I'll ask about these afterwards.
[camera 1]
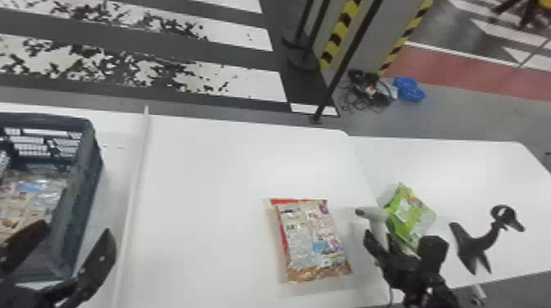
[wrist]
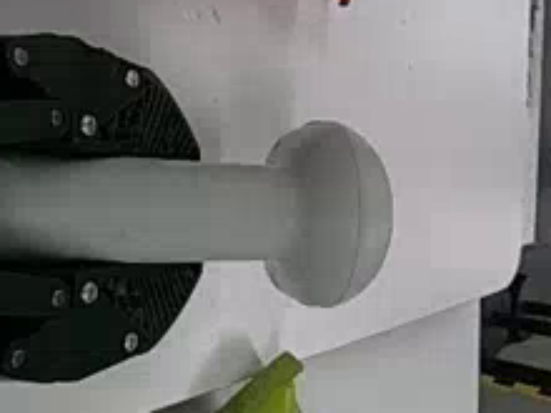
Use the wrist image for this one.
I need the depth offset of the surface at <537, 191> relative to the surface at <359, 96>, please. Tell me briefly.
223.2 cm farther.
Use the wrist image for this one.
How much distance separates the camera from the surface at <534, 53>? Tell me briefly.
Depth: 244.6 cm.
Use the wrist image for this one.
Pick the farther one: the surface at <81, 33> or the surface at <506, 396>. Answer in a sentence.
The surface at <506, 396> is more distant.
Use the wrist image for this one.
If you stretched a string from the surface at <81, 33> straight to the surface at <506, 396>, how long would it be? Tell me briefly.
roughly 237.1 cm
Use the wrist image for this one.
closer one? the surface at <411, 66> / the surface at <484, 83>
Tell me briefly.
The surface at <411, 66>, I think.
